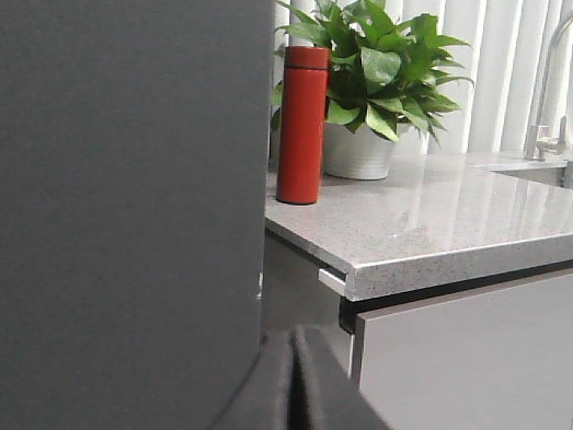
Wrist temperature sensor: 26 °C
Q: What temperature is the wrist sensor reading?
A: The wrist sensor reads 26 °C.
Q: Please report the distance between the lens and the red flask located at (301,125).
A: 858 mm
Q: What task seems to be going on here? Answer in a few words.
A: Unclear, perhaps approaching the counter
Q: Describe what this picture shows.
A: A tall red flask and a leafy green plant in a pale pot stand on a speckled grey countertop, with a large dark grey panel filling the left side and a blurry dark shape at the bottom.
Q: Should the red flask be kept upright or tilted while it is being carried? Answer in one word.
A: Upright
